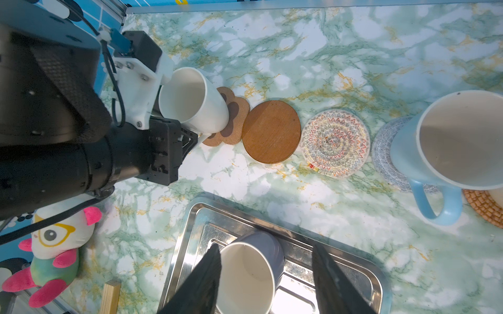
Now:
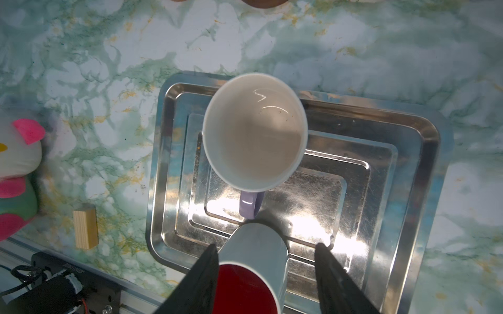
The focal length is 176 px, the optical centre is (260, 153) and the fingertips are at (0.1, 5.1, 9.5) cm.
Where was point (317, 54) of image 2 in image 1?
[298, 202]
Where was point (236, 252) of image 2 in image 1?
out of view
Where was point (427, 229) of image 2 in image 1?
out of view
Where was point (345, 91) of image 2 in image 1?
[316, 234]
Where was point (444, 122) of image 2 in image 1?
[385, 277]
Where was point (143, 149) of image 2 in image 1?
[167, 243]
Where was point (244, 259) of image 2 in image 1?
out of view
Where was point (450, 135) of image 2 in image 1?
[390, 290]
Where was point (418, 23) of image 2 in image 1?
[366, 197]
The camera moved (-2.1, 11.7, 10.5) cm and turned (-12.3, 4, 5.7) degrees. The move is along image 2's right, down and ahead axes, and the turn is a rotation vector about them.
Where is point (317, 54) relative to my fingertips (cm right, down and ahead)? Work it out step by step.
In image 1: (298, 202)
Lens distortion: small, but non-square pixels can throw off triangulation
Estimated depth ~ 21.1 cm
Right of the camera ~ 6.8 cm
Down from the camera ~ -11.1 cm
From the fingertips = (right, down, depth) - fingertips = (6.8, -11.1, 21.1) - (0.1, 5.1, 9.5) = (6.7, -16.2, 11.6) cm
Between the fingers? no
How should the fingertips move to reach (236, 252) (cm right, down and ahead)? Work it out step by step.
In image 1: out of view, so can't triangulate
Estimated depth ~ 16.5 cm
Right of the camera ~ -2.3 cm
Down from the camera ~ 8.7 cm
From the fingertips = (right, down, depth) - fingertips = (-2.3, 8.7, 16.5) - (0.1, 5.1, 9.5) = (-2.4, 3.6, 7.0) cm
Between the fingers? no
